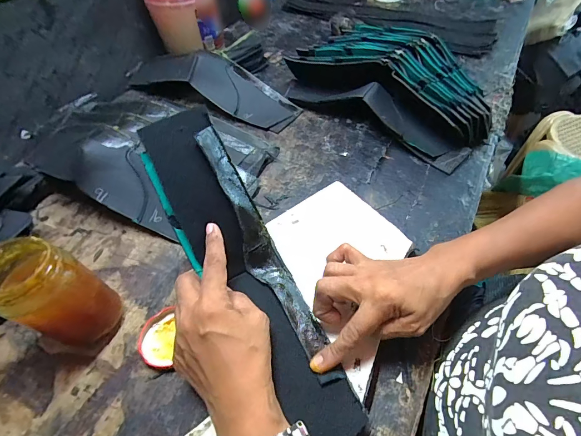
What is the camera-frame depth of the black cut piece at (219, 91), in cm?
53.4
